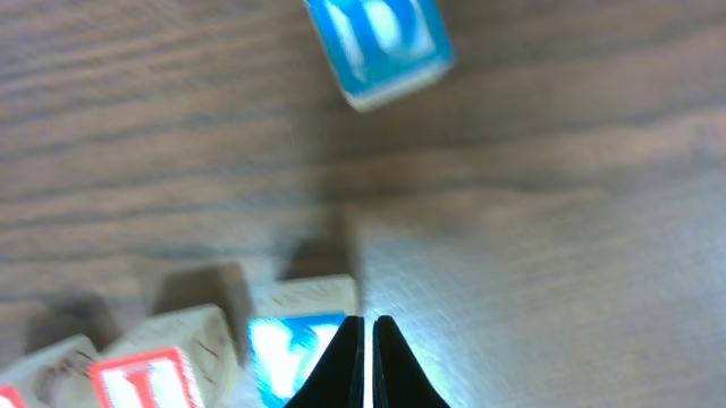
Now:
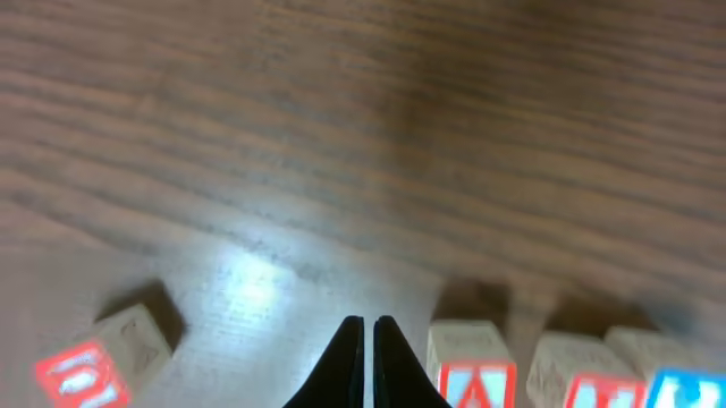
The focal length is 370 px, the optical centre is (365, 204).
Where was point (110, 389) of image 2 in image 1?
out of view
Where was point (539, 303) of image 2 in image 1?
[122, 292]
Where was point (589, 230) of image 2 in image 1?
[117, 187]
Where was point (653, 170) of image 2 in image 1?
[140, 91]
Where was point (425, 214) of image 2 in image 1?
out of view
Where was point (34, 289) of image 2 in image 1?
out of view
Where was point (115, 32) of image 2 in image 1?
out of view
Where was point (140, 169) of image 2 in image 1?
out of view
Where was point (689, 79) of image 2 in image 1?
out of view
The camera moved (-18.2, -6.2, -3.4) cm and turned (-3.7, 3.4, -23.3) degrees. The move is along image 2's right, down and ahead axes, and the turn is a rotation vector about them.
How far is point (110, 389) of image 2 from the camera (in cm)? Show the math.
Same point in image 1: out of view, so can't triangulate
Estimated depth ≈ 14.4 cm
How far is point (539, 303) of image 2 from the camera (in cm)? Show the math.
Same point in image 1: (122, 292)
Lens distortion: small
With the camera's turn undone = (122, 292) rotated by (3.7, -3.4, 23.3) degrees = (80, 160)
Disparity in x = 80 - 539 = -459 px
Pixels from centre = 80 - 365 = -285 px
Depth = (focal length × move right - pixels from centre × move ahead) / disparity = (370 × (-18.2) - (-285) × (-3.4)) / (-459) = (-6734 - 969) / (-459) = -7703 / (-459) = 16.8 cm
